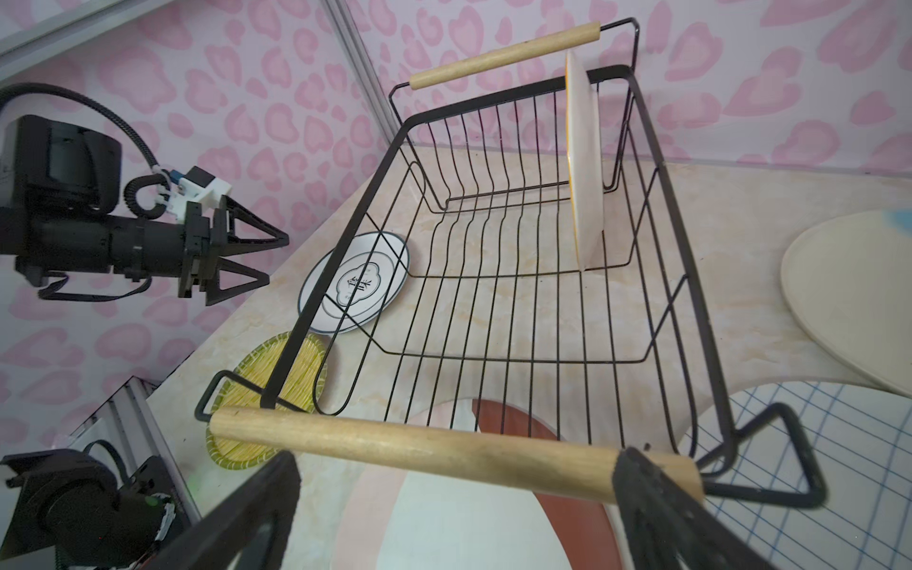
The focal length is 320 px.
Judged from the camera's view, is the sentence 'the wooden handle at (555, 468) is not on the gripper's left' false or true? -> true
In the camera image, does the wooden handle fail to be on the gripper's left? -> yes
